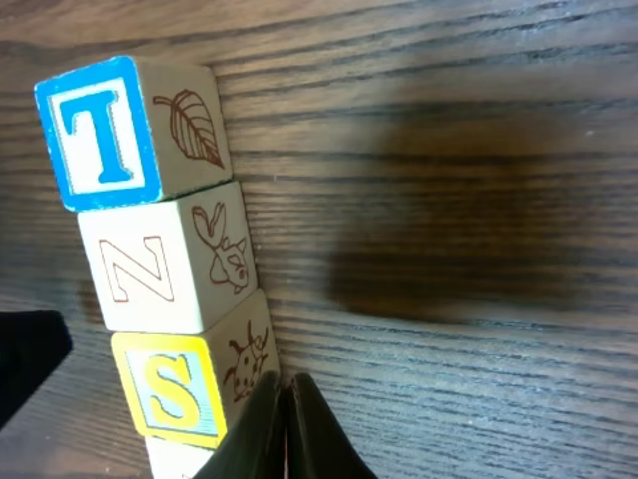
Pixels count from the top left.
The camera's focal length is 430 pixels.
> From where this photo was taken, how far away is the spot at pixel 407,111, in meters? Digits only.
0.097
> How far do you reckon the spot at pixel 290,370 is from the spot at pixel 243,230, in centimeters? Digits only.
4.4
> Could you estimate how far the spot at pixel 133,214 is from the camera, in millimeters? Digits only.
91
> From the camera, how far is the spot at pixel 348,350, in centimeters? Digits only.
11.8
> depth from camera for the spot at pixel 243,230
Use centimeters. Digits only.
11.4
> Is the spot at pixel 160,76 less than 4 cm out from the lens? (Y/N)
N
